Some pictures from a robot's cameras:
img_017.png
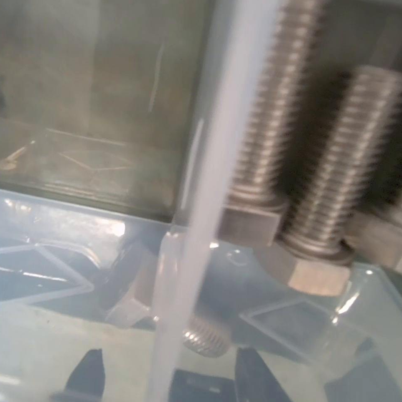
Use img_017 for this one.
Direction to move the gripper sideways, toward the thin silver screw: right.
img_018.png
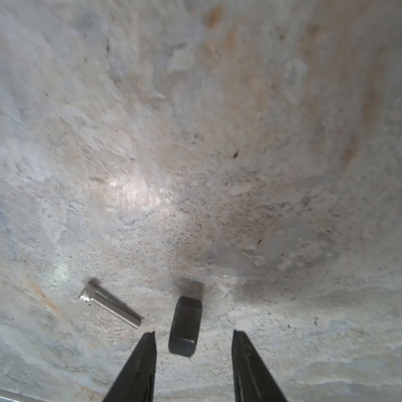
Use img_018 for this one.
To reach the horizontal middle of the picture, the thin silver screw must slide right.
